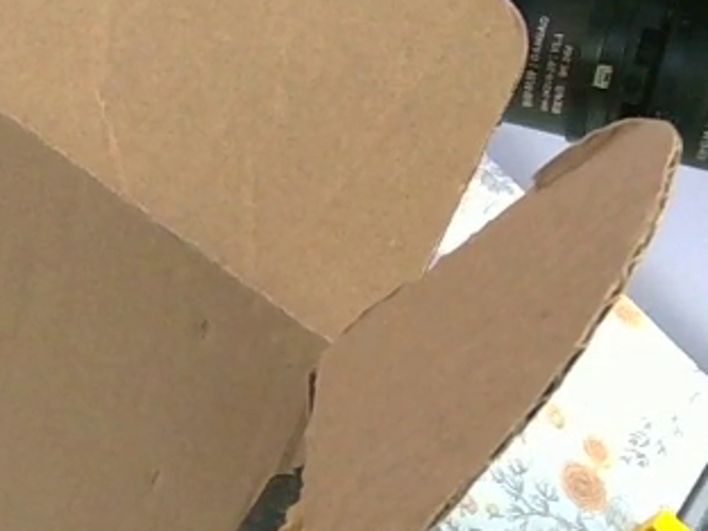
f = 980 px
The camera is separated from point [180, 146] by 14.2 centimetres.
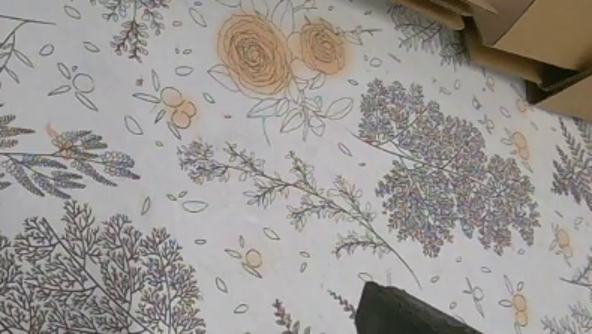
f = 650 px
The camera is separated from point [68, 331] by 20.1 centimetres.
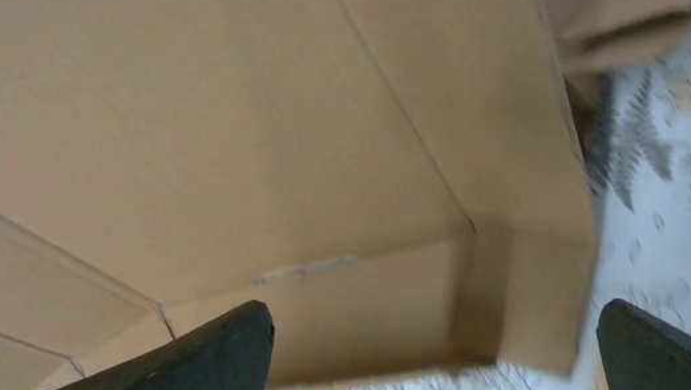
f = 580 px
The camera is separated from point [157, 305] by 33.5 centimetres.
